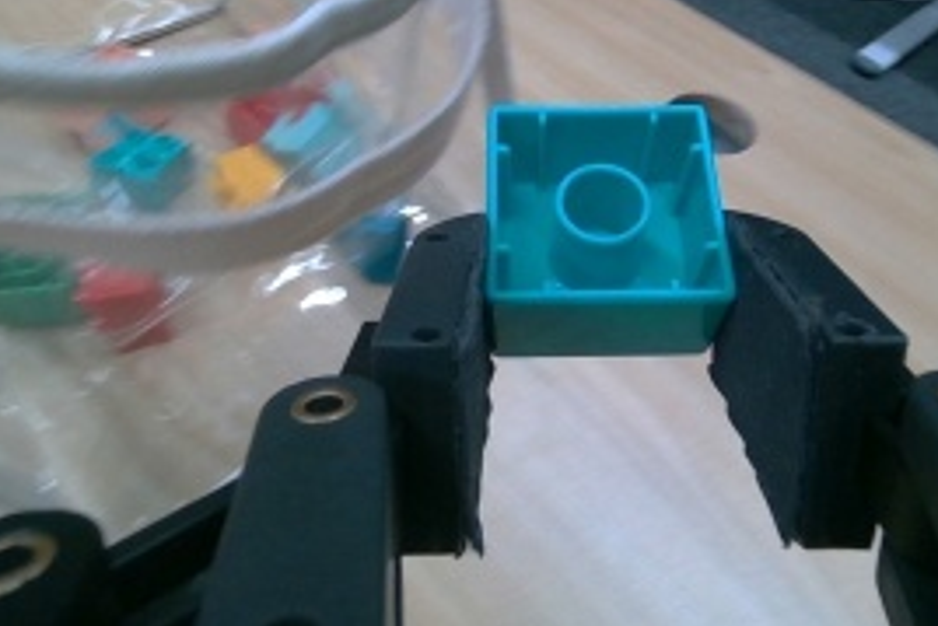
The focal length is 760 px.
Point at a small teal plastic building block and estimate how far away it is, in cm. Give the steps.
Position in the image: (607, 246)
Endpoints: (610, 110), (610, 351)
Apparent size = 351 − 110 = 241 px
Actual size ≈ 3.1 cm
Depth = focal length × actual size / apparent size = 760 × 3.1 / 241 = 9.8 cm
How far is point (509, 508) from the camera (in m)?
0.255
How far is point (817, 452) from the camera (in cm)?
7.3
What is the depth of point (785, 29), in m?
1.681
